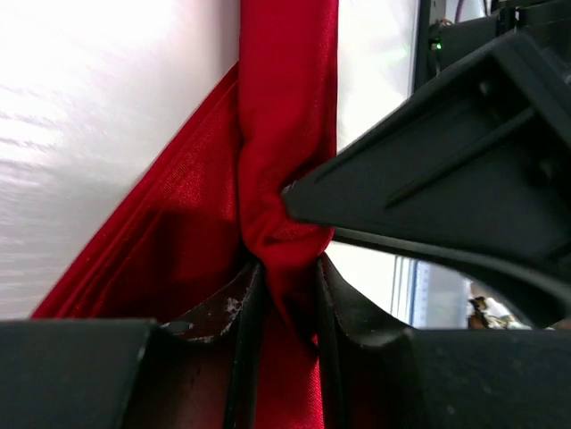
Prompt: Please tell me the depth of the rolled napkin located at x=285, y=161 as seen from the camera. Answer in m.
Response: 0.126m

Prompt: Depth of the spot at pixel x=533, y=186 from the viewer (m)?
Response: 0.100m

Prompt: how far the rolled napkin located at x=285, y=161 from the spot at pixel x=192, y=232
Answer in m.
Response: 0.041m

